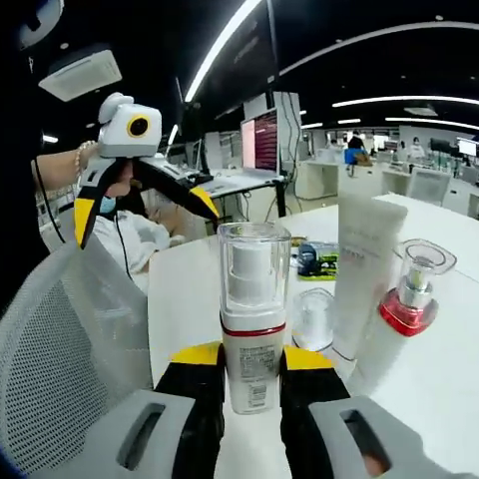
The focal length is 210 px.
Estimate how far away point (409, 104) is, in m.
3.189
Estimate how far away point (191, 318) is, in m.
0.307
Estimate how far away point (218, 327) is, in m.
0.287
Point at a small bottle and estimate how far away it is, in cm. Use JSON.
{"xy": [311, 319], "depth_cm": 13.3}
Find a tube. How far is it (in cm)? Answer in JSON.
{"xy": [363, 264], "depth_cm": 14.0}
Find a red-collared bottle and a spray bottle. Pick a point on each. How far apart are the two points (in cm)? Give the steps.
Red-collared bottle: pixel (403, 309), depth ≈ 10.2 cm
Spray bottle: pixel (252, 319), depth ≈ 7.9 cm
Offset in the image plane ≈ 9.2 cm
Depth offset = 10.2 - 7.9 = 2.3 cm
Total distance = sqrt(offset in the image plane^2 + depth offset^2) = sqrt(9.2^2 + 2.3^2) = 9.5 cm
